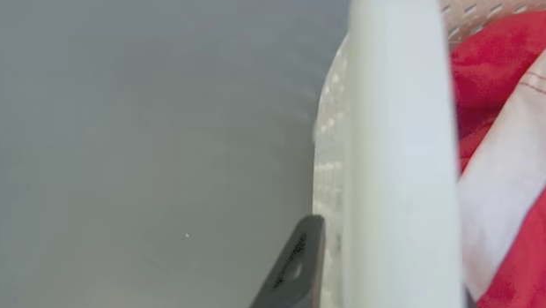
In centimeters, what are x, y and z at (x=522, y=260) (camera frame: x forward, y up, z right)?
(12.9, -3.5, 8.3)

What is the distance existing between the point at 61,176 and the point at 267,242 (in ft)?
0.30

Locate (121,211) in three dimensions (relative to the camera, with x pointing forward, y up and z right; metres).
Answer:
(0.197, -0.025, -0.064)

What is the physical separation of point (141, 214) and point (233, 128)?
0.182 ft

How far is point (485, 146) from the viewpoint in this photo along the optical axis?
0.458ft

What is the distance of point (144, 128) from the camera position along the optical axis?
0.20 metres

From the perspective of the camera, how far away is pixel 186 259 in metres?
0.20

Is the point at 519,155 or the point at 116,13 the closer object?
the point at 519,155

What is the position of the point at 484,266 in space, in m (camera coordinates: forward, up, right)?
(0.128, -0.036, 0.068)

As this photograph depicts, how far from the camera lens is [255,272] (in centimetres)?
19.8

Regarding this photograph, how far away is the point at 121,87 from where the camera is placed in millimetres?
201

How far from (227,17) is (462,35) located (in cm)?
10.5

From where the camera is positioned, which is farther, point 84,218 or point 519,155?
point 84,218

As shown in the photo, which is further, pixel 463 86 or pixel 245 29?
pixel 245 29

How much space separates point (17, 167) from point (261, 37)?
11.7 centimetres

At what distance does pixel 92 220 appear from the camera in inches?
7.69

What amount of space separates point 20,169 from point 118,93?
0.163 feet

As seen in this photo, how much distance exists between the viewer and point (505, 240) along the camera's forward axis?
12.9cm

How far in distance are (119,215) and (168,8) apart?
9.3 centimetres

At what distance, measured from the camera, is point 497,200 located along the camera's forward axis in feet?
0.43

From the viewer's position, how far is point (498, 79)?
0.15m
